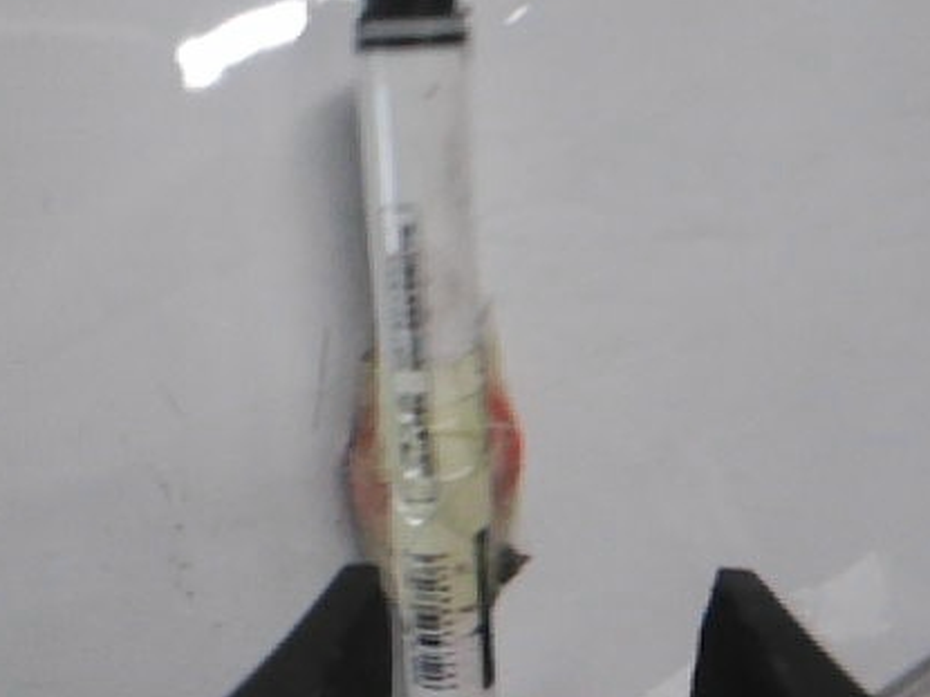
Straight-line range from the fingertips to the marker near (438,438): 0.053 metres.
